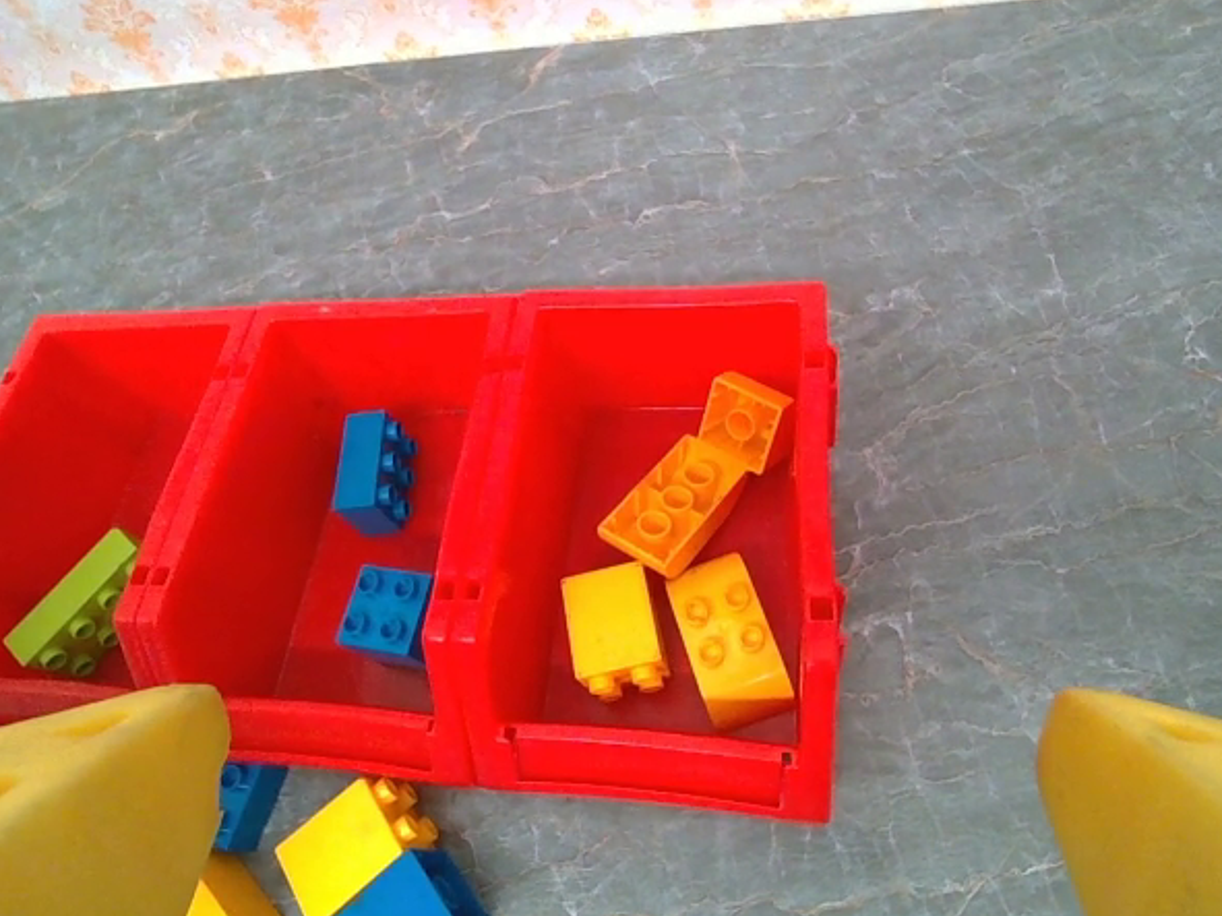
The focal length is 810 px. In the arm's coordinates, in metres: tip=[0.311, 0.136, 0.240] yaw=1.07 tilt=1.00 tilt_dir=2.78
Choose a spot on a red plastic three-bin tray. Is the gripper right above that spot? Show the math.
Red plastic three-bin tray: at (666, 307)
Where the gripper would land: (776, 841)
Gap right in the picture ≈ -0.019 m
Gap up in the picture ≈ 0.178 m
Picture right, in the arm's axes = (cos(yaw), sin(yaw)) = (cos(1.07), sin(1.07)) = (0.480, 0.877)
Picture up, in the arm's axes = (-sin(yaw), cos(yaw)) = (-0.877, 0.480)
Move = gap right * picture right + gap up * picture up = -0.019 * (0.480, 0.877) + 0.178 * (-0.877, 0.480) = (-0.165, 0.069) m
Target = tip + move = (0.311, 0.136) + (-0.165, 0.069) = (0.146, 0.205) m
Length of the move = sqrt((-0.165)^2 + 0.069^2) = 0.179 m
Lined up (within 0.02 m)? 0.179 >= 0.02, so no
